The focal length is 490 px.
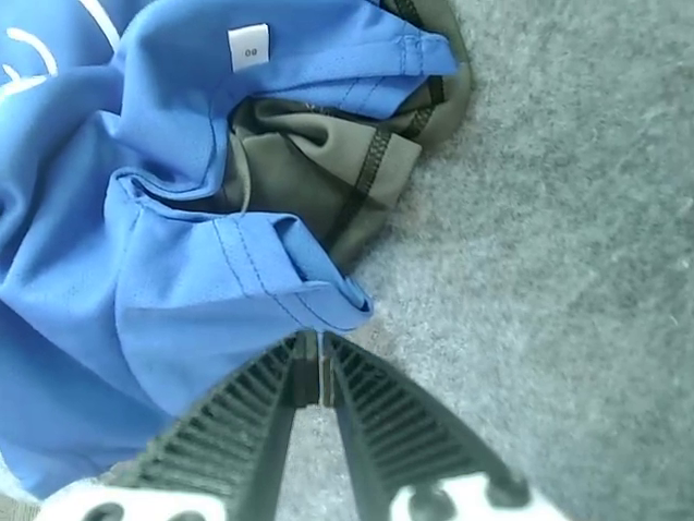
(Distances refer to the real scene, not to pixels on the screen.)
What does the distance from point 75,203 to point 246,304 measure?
0.06 meters

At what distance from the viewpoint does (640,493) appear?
0.717 ft

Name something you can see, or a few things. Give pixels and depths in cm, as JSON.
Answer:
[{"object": "olive shirt", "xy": [326, 153], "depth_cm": 17.7}, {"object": "crumpled blue shirt", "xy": [162, 249], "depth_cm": 15.2}]

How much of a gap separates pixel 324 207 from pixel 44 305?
0.328ft

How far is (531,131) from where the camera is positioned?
20.0 centimetres

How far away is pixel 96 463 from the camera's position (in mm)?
203

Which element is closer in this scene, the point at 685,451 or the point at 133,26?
the point at 133,26

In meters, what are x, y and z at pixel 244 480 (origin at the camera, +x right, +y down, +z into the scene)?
(-0.016, 0.035, 0.079)

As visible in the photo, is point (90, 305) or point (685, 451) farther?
point (685, 451)

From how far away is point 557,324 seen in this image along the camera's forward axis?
0.21 metres

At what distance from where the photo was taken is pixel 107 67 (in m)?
0.16

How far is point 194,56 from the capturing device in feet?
0.53

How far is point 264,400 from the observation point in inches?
3.97

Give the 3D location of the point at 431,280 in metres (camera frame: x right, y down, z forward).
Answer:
(0.037, 0.009, 0.214)

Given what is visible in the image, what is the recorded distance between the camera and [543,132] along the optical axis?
199mm

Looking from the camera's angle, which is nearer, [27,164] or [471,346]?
[27,164]

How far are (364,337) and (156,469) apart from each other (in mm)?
146
